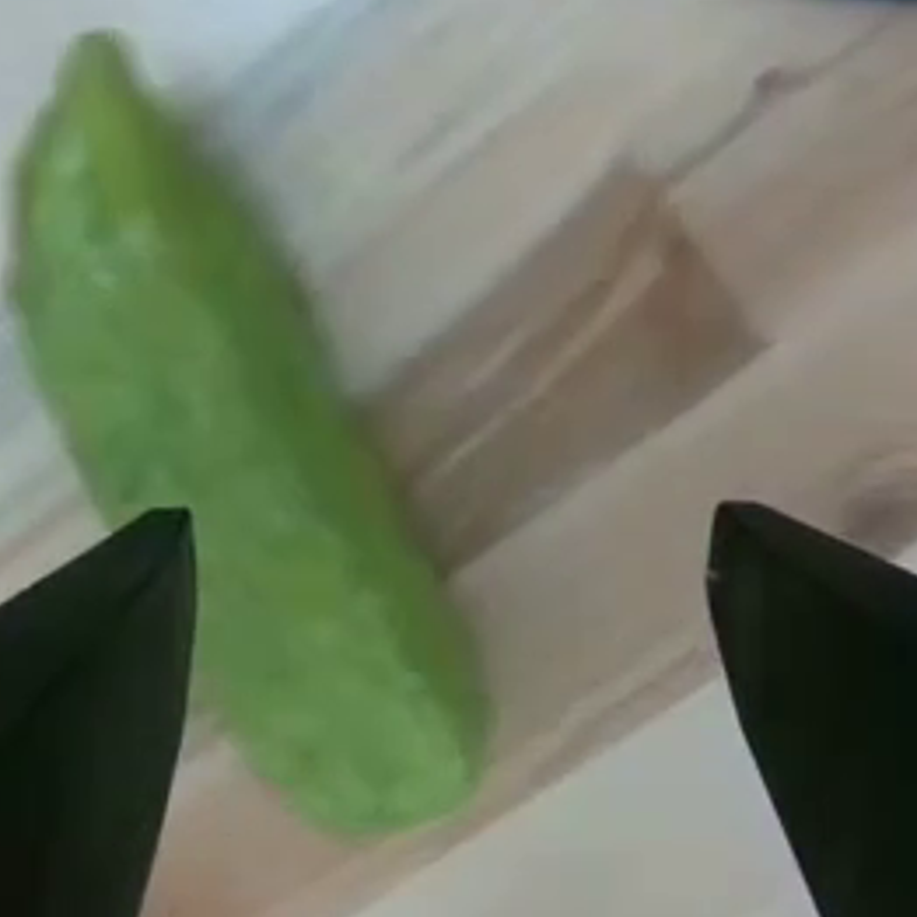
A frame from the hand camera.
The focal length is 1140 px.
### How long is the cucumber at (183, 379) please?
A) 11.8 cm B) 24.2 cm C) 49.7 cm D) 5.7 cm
A

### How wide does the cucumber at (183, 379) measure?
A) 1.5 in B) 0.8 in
A

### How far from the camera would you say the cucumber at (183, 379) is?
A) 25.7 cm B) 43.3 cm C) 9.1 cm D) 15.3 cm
D

